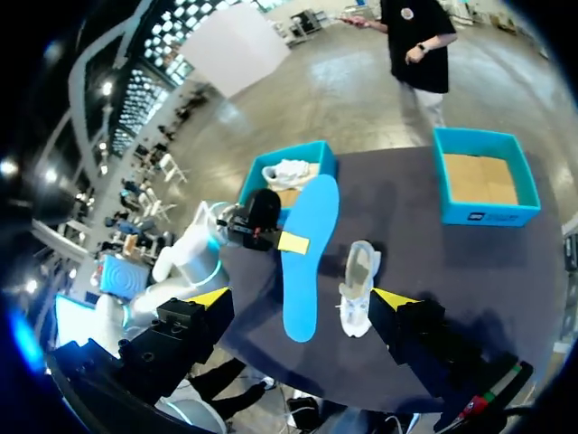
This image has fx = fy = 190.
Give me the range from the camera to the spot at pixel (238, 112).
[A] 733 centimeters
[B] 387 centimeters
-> [B]
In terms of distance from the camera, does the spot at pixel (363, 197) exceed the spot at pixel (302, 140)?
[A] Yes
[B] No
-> [B]
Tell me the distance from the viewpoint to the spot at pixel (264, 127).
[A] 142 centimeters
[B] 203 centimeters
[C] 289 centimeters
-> [C]
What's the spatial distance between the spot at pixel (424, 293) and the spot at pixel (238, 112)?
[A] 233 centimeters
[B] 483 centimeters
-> [B]
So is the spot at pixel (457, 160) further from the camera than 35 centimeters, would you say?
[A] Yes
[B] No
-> [A]
